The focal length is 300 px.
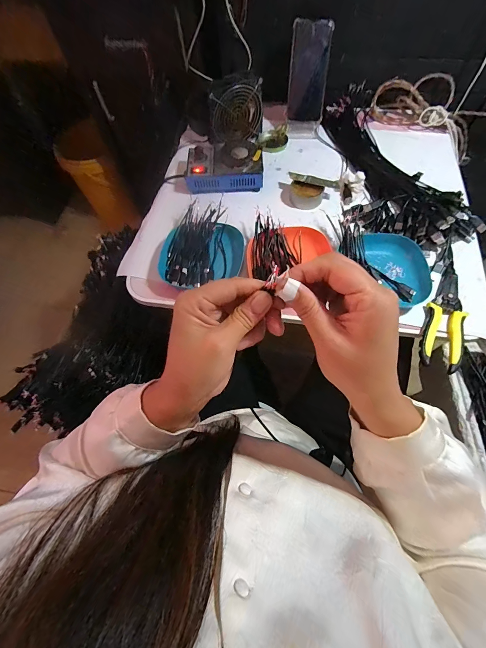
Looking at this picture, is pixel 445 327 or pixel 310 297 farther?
pixel 445 327

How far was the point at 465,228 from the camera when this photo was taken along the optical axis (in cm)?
52.9

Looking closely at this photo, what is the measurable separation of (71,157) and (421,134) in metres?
1.10

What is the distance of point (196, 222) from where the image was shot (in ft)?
1.76

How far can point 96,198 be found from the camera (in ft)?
3.69

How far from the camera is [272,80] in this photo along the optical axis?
68.8 cm

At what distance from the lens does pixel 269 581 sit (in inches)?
8.46

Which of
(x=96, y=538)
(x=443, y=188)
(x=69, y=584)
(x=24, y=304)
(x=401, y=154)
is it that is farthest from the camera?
(x=24, y=304)

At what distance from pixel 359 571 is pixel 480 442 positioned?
45.5 cm

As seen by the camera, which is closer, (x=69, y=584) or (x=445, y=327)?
(x=69, y=584)

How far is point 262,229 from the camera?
521 millimetres

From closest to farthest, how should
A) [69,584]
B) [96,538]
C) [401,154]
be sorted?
[69,584] < [96,538] < [401,154]

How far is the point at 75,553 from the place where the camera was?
0.20 m

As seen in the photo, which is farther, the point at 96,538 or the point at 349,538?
the point at 349,538

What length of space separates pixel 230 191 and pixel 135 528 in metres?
0.55

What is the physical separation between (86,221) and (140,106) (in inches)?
27.05

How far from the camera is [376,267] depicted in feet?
1.65

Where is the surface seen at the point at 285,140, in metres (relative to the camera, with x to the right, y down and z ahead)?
(0.094, -0.402, 0.666)

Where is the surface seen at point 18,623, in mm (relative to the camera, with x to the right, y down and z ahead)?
(-125, 167, 169)

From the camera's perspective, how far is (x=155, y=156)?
0.87 m

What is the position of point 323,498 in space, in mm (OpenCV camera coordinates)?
(71, 154, 267)

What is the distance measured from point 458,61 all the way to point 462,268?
0.45 m

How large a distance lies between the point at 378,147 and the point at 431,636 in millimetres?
757
